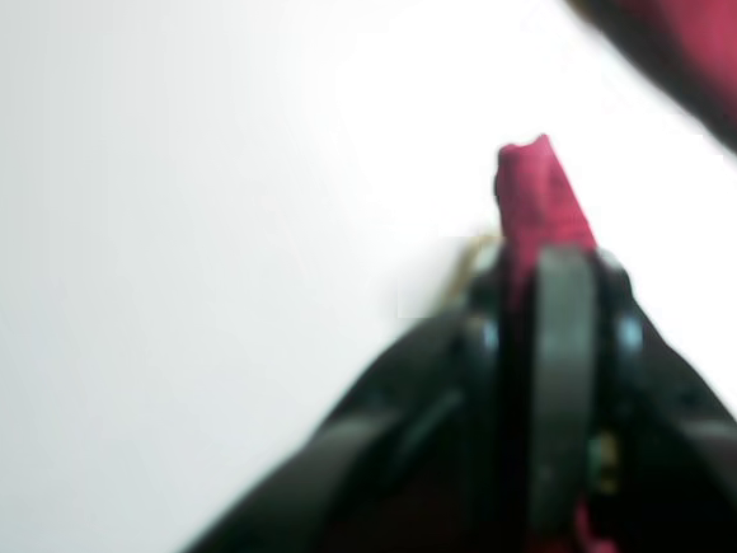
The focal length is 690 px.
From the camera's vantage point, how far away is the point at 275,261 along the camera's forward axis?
0.142 meters

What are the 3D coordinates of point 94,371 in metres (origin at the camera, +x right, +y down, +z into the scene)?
(-0.049, 0.018, 0.143)

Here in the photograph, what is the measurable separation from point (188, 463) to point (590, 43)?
11.6 centimetres

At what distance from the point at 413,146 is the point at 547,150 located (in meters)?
0.027

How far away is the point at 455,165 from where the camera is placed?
0.463 feet

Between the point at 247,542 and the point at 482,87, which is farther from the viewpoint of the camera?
the point at 482,87

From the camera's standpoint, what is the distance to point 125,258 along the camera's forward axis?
147mm

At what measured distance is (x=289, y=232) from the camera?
14.3 cm

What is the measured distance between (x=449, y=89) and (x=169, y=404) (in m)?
0.082

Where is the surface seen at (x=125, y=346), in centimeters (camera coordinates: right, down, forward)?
(-4.4, 1.4, 14.3)

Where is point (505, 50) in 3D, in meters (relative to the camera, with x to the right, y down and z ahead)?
(0.029, -0.047, 0.146)

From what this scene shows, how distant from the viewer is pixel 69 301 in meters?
0.147

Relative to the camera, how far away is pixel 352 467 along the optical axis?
0.075 m

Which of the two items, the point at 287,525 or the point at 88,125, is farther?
the point at 88,125

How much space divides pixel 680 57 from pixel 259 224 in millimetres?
94

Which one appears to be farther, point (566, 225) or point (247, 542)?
point (566, 225)

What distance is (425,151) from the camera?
143 millimetres

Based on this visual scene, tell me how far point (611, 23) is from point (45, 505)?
0.477 feet

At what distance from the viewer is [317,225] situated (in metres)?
0.143

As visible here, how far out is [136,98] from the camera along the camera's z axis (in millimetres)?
155

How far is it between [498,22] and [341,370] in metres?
0.079
